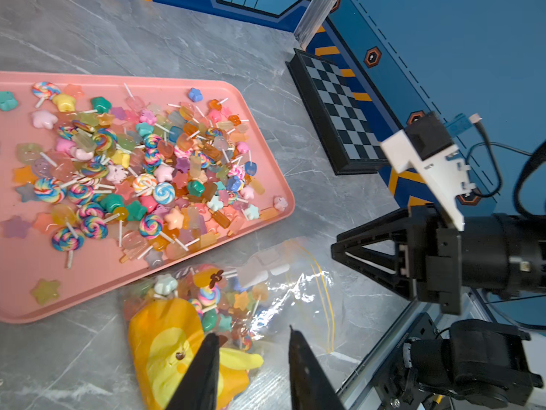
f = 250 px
Input: Depth check: which is nearer the camera, the spot at pixel <278, 402> or the spot at pixel <345, 90>?
Output: the spot at pixel <278, 402>
Input: Depth-wise, which is further back, the spot at pixel <52, 364> or the spot at pixel <324, 21>?
Output: the spot at pixel <324, 21>
Input: how far away is the spot at pixel <344, 30> from the camera in this shot
Output: 27.9 inches
Input: I want to know how far the spot at pixel <345, 90> is from the spot at pixel <278, 402>.
Output: 25.4 inches
Input: Say the depth of the spot at pixel <523, 148>.
Output: 20.2 inches
Input: If I'm looking through this camera, how far away is the spot at pixel <296, 132>?
Output: 21.0 inches
